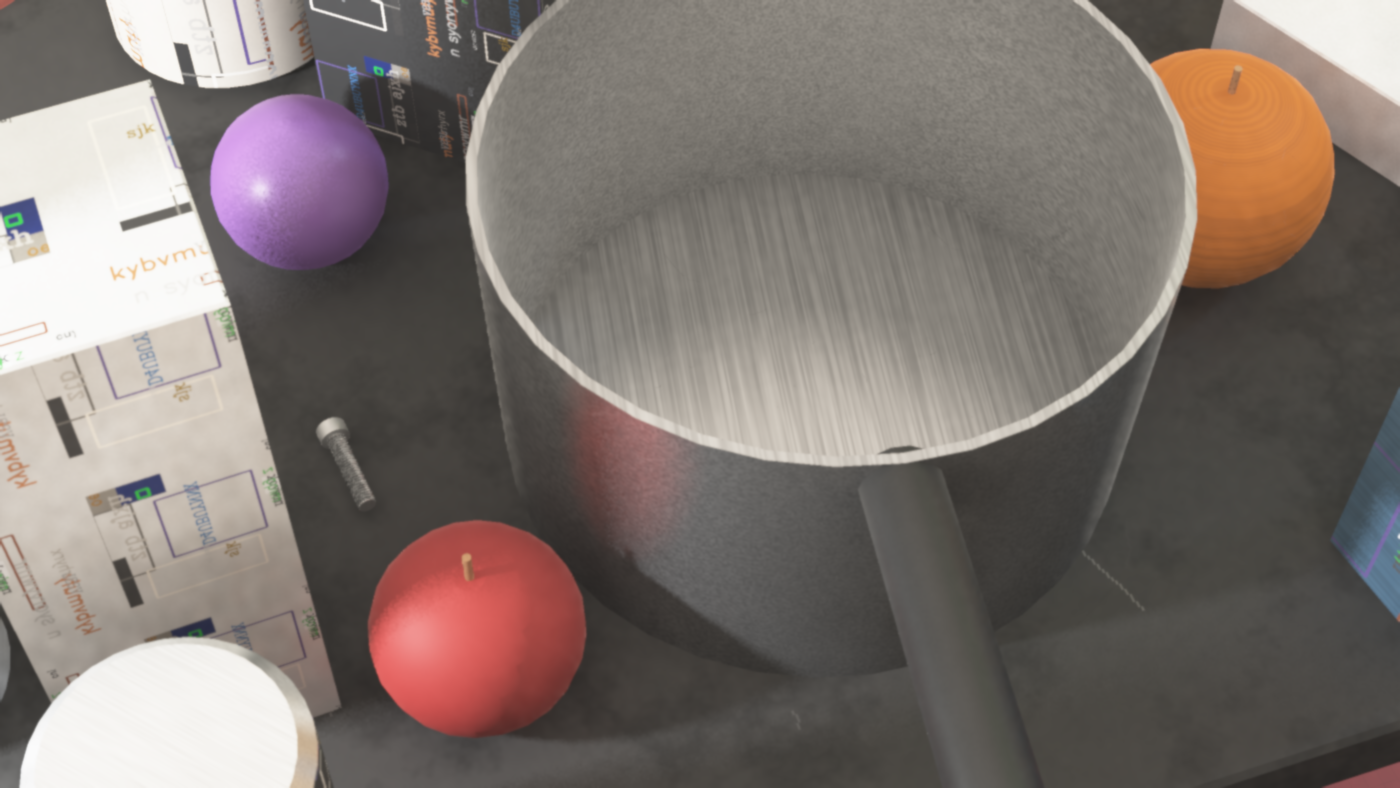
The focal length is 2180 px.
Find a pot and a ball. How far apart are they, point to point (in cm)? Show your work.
Pot: pixel (829, 318), depth ≈ 70.7 cm
Ball: pixel (299, 182), depth ≈ 67.9 cm
Gap in the image plane ≈ 17.2 cm
Depth gap = 70.7 − 67.9 = 2.8 cm
Total distance = √(gap in the image plane² + depth gap²) = √(17.2² + 2.8²) = 17.4 cm
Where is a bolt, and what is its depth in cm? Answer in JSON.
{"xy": [346, 461], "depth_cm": 67.0}
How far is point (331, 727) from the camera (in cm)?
62.5
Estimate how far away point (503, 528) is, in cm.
60.7
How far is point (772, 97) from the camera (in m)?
0.71
